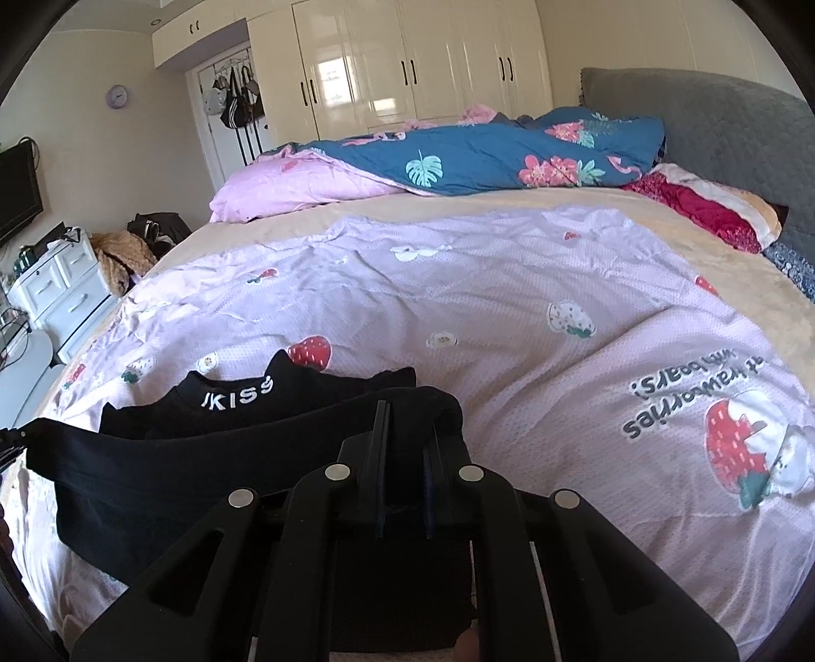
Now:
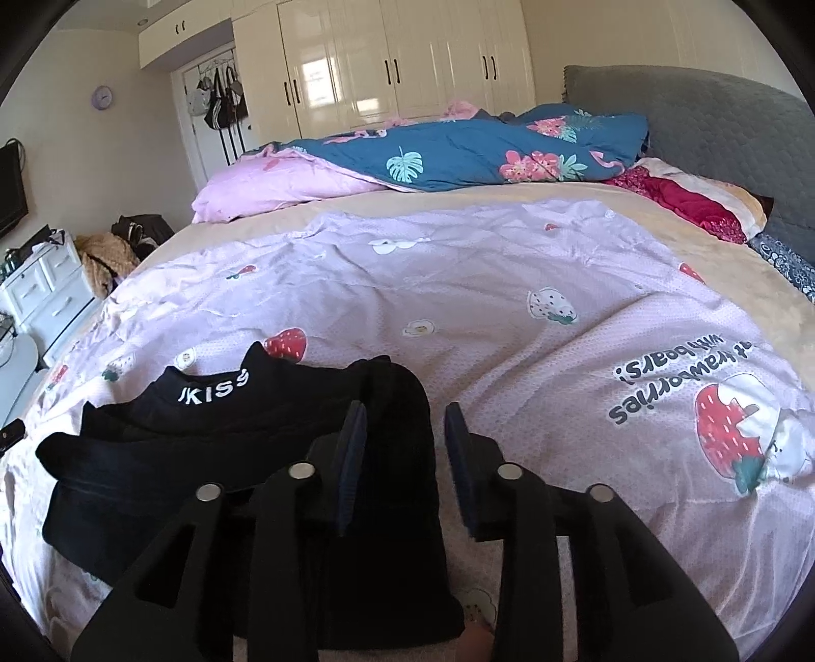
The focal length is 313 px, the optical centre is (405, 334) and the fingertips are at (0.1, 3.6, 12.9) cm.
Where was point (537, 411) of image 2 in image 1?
[555, 424]
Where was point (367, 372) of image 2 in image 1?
[392, 383]
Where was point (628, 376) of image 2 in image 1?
[643, 391]
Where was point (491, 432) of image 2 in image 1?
[510, 444]
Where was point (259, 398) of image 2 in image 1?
[284, 405]
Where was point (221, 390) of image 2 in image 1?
[245, 396]
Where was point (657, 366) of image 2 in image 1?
[671, 381]
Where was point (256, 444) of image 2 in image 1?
[283, 452]
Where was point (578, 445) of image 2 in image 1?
[593, 458]
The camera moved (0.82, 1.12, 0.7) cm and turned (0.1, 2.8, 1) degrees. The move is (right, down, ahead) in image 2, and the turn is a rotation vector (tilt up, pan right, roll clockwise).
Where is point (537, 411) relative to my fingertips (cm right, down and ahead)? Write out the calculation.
Same point in image 1: (555, 424)
Lens distortion: too large to triangulate
Depth by eye ≈ 22.2 cm
Right of the camera ≈ 10.3 cm
Down from the camera ≈ 6.0 cm
Offset = (right, down, depth) − fingertips = (10.3, 6.0, 22.2) − (0.1, 3.6, 12.9) = (10.2, 2.4, 9.3) cm
If I closed now, would that point be between the fingertips? no
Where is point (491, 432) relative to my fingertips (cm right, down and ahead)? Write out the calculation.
Same point in image 1: (510, 444)
Lens distortion: small
With the camera's turn undone = (510, 444) rotated by (-0.1, -2.8, -1) degrees = (495, 441)
Parallax in y = 441 − 432 = 9 px, too small to triangulate
Depth by eye ≈ 21.7 cm
Right of the camera ≈ 6.4 cm
Down from the camera ≈ 7.3 cm
Offset = (right, down, depth) − fingertips = (6.4, 7.3, 21.7) − (0.1, 3.6, 12.9) = (6.3, 3.7, 8.8) cm
If I closed now, would that point be between the fingertips? no
